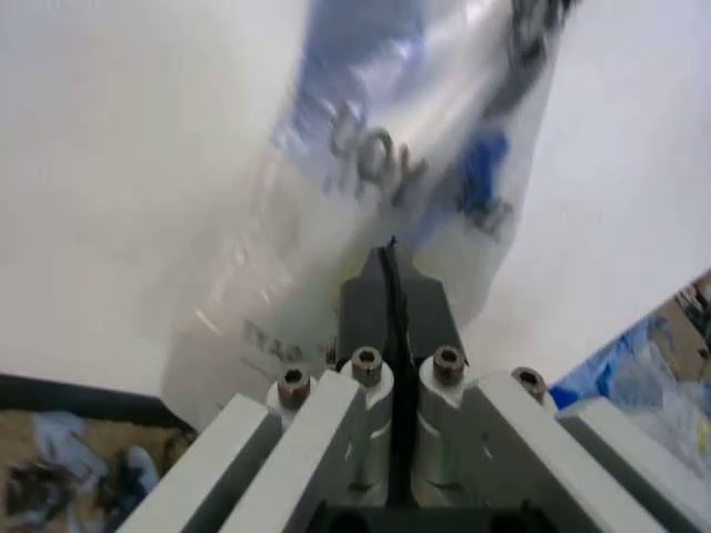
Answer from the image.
[request] I want to know how far the spot at pixel (592, 231) is from the spot at pixel (572, 177). (Unit: millimetres) Return JSON.
[reply] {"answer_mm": 91}
[request] please estimate depth for the spot at pixel (76, 342)
(Unit: millimetres) Return JSON.
[reply] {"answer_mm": 381}
[request] Estimate how far the bag near (378, 167) lies from the spot at pixel (144, 137) in the physical scene. (Unit: millimetres) Return JSON.
[reply] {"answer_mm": 172}
[request] Estimate the camera's range to the spot at pixel (148, 22). (Unit: millimetres) Return JSON.
[reply] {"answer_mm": 220}
[request] How far is the spot at pixel (572, 177) from where the picture was taken, in millimetres? Return JSON.
[reply] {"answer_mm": 359}
